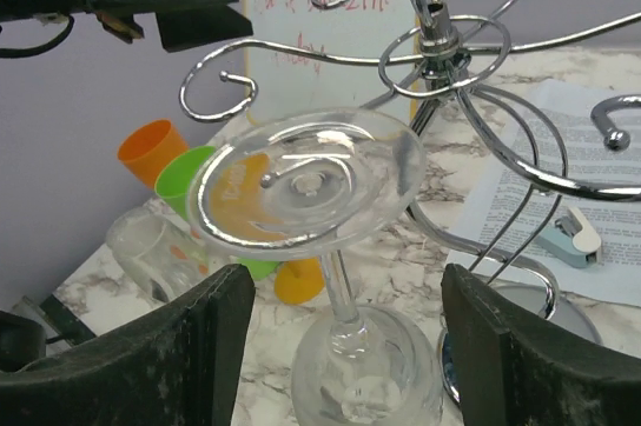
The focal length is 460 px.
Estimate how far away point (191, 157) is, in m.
0.53
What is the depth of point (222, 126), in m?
0.94
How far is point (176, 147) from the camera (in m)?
0.60
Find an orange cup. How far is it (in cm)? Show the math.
Position in the image: (156, 144)
Endpoints: (133, 172), (174, 125)
Size in the image = √((174 - 133)² + (172 - 125)²) = 62 px
Actual size ≈ 8.0 cm
Depth = focal length × actual size / size in the image = 460 × 8.0 / 62 = 59.4 cm
